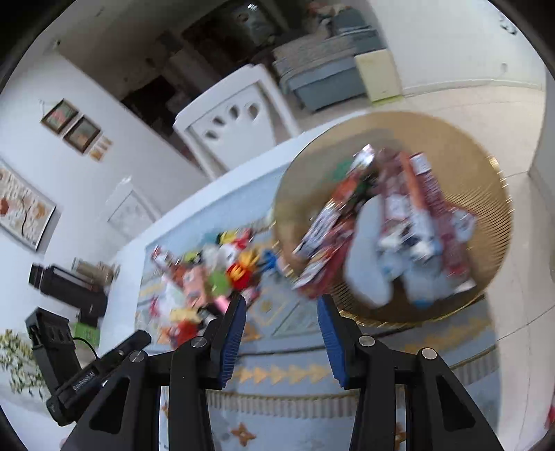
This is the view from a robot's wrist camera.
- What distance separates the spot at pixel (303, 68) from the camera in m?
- about 1.377 meters
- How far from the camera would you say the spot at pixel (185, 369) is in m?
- about 0.061 meters
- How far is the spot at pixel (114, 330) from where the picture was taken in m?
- about 0.517 meters
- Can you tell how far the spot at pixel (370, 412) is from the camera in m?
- about 0.045 meters
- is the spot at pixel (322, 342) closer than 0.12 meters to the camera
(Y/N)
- N
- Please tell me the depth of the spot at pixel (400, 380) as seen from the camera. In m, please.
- about 0.062 meters
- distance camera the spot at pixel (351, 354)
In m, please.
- about 0.074 meters
